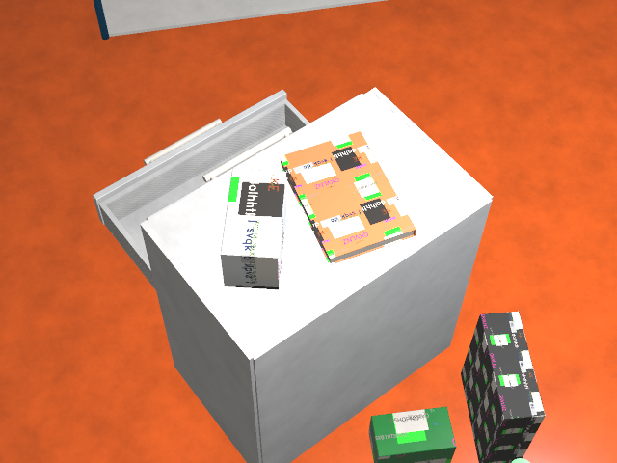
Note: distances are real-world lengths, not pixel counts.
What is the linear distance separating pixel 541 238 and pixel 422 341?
378 millimetres

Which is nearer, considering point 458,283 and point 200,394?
point 458,283

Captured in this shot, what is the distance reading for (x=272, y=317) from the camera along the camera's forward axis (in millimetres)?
1159

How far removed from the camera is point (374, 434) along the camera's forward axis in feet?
4.76

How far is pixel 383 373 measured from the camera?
1.48 metres

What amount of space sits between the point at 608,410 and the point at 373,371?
1.351 ft

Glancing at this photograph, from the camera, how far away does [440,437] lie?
1448 millimetres

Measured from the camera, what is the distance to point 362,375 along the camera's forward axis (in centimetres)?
142.1

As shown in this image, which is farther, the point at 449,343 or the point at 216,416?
the point at 449,343

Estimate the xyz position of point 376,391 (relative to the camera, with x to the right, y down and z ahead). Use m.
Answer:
(0.109, 0.256, 1.521)

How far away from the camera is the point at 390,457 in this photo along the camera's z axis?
143.9 centimetres

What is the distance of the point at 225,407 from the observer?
140.4cm

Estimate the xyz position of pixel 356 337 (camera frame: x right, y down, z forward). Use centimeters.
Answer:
(6.5, 14.4, 129.2)

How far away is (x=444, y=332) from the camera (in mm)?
1536

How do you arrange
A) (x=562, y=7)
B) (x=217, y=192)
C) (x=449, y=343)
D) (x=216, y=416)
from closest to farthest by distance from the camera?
1. (x=217, y=192)
2. (x=216, y=416)
3. (x=449, y=343)
4. (x=562, y=7)

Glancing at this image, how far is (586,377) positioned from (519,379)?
281mm

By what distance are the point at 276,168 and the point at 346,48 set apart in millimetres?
782
